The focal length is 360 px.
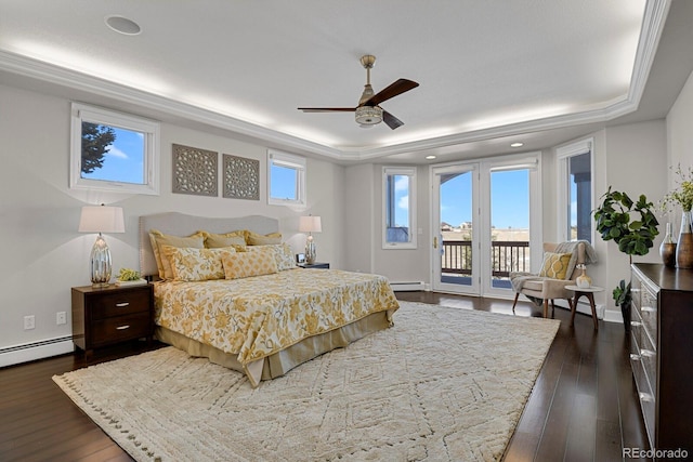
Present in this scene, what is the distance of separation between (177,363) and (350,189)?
15.6 ft

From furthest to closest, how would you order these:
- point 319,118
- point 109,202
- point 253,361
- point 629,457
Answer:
point 319,118 → point 109,202 → point 253,361 → point 629,457

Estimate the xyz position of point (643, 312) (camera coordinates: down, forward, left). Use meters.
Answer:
(0.50, 2.23, -1.84)

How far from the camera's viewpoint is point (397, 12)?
261 cm

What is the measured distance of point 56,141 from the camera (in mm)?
3543

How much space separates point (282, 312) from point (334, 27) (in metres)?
2.30

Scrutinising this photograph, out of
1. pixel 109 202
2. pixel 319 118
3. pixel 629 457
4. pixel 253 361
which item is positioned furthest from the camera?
pixel 319 118

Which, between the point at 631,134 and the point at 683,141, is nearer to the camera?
the point at 683,141

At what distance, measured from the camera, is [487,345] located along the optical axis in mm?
3588

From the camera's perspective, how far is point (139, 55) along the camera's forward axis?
3.25m

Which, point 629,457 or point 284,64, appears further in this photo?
point 284,64

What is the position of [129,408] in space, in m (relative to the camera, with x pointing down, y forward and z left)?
(1.17, 2.37, 1.43)

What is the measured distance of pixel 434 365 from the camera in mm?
3096

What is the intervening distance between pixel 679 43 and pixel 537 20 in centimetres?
96

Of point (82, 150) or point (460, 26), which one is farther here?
point (82, 150)

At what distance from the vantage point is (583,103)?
446cm

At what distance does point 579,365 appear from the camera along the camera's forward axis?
123 inches

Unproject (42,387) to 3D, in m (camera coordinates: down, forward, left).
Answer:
(1.20, 2.74, 2.31)

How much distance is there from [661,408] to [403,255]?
213 inches

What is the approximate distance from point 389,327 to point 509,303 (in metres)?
2.58

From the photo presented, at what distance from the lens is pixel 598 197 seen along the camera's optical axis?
4.77 m

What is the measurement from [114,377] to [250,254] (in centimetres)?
186

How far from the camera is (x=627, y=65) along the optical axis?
3.42 meters
